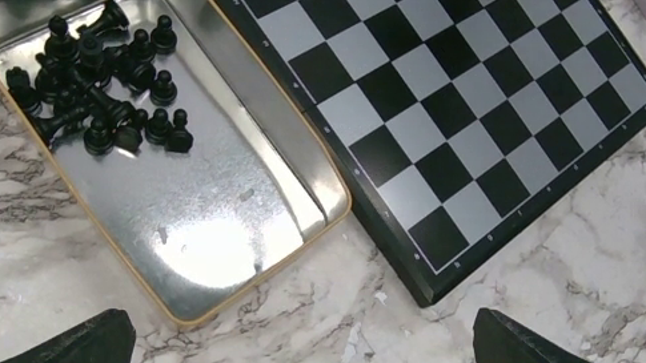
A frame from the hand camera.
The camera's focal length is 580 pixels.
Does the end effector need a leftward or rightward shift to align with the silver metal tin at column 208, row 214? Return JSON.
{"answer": "left"}

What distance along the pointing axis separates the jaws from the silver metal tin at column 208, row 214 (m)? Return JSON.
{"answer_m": 0.150}

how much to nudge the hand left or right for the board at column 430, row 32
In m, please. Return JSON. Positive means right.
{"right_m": 0.079}

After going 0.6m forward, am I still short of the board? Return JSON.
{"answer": false}

